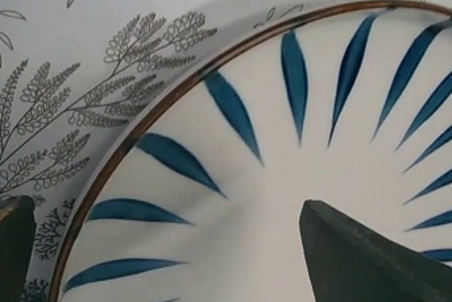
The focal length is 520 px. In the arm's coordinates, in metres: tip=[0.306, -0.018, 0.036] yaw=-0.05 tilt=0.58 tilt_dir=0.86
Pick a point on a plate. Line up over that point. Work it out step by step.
Plate: at (385, 111)
Spot straight below the gripper: (152, 191)
Gap right in the image ≈ 0.088 m
Gap up in the image ≈ 0.014 m
Image right, in the arm's axes = (cos(yaw), sin(yaw)) = (cos(-0.05), sin(-0.05)) = (0.999, -0.050)
Image up, in the arm's axes = (-sin(yaw), cos(yaw)) = (0.050, 0.999)
Move = gap right × image right + gap up × image up = 0.088 × (0.999, -0.050) + 0.014 × (0.050, 0.999) = (0.089, 0.010) m
New position = tip + move = (0.306, -0.018) + (0.089, 0.010) = (0.395, -0.008) m
Distance to move = √(0.089² + 0.010²) = 0.090 m
Lined up before the move (within 0.02 m)? 0.090 ≥ 0.02, so no
